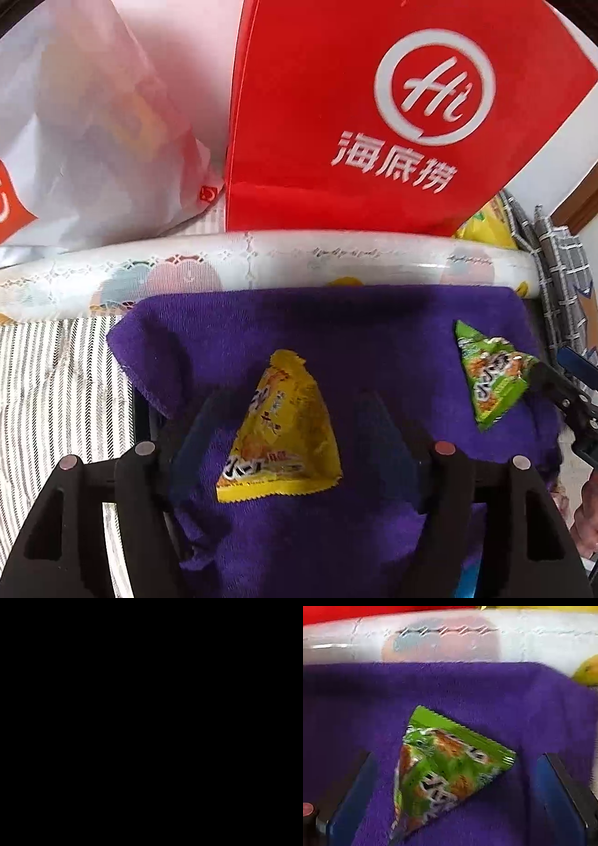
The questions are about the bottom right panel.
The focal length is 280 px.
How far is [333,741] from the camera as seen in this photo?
19.9 centimetres

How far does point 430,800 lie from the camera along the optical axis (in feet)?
0.463

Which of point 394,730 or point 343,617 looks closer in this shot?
point 394,730

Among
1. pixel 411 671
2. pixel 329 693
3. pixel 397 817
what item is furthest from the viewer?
pixel 329 693

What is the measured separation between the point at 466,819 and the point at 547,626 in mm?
143

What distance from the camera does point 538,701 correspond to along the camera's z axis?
17.1 cm

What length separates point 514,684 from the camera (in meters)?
0.178

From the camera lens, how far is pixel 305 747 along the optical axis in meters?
0.199

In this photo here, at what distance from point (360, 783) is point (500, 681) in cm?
12.0

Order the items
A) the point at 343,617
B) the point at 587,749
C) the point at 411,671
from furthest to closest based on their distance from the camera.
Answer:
1. the point at 343,617
2. the point at 411,671
3. the point at 587,749

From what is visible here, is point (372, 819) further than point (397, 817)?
Yes

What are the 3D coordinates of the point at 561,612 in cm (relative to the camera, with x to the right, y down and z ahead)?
(8.6, -8.5, 18.6)

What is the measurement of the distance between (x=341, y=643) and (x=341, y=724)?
0.206 feet

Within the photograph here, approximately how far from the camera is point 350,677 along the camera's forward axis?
0.195 meters

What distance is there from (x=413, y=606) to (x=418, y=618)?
2.9cm

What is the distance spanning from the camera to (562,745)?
15.5 centimetres

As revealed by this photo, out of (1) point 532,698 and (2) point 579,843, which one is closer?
(2) point 579,843

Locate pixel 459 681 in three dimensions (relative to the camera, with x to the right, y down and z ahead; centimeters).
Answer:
(0.6, -3.0, 18.5)

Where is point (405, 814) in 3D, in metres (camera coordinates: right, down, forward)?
(-0.024, 0.048, 0.142)

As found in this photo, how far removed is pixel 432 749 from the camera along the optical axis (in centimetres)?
14.3

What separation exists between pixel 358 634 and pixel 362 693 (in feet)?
0.149

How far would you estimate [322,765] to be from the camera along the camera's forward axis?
192 mm
